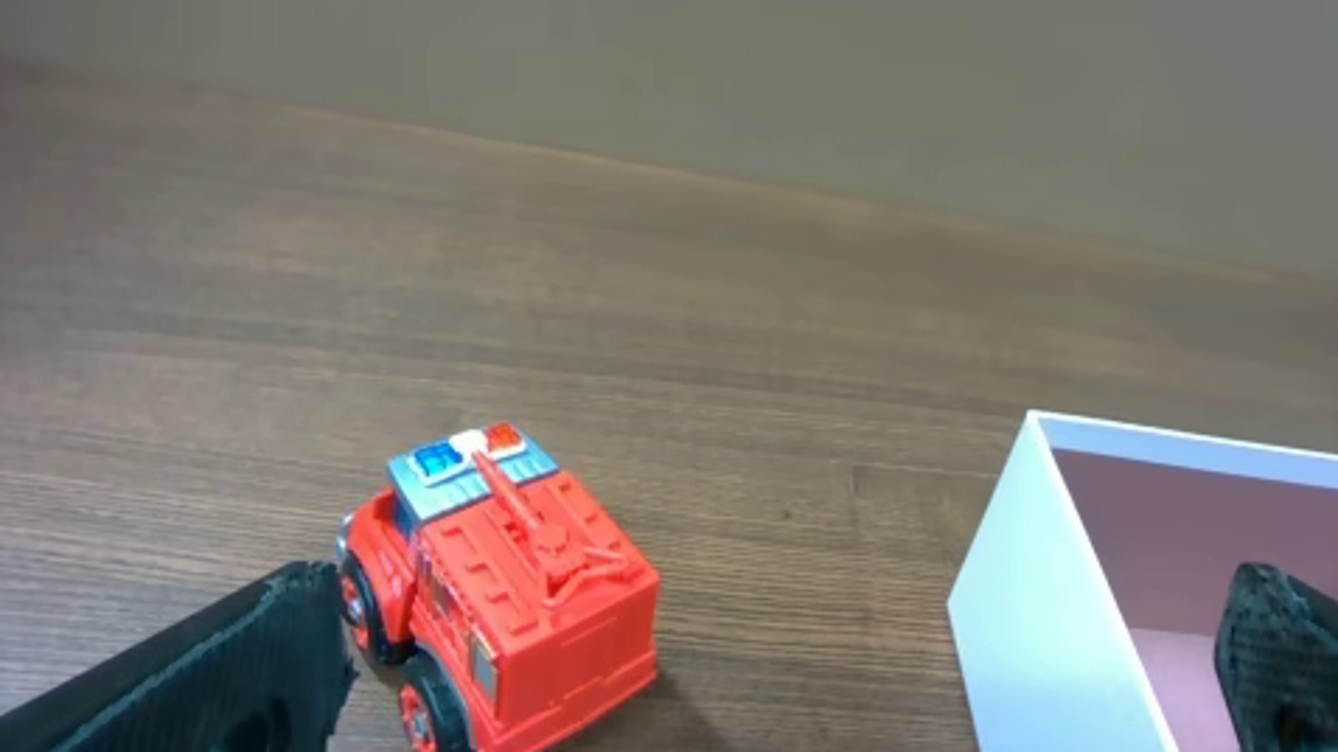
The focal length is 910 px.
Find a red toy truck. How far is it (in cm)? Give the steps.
Pixel: (500, 587)
Edge pixels: (420, 450), (574, 731)
Apparent span = √((574 - 420)² + (731 - 450)²) = 320 px
Actual span ≈ 7.7 cm
Distance = focal length · actual span / apparent span = 910 · 7.7 / 320 = 21.9 cm
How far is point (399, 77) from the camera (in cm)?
57.5
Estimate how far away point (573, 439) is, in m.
0.367
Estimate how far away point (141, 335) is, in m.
0.369
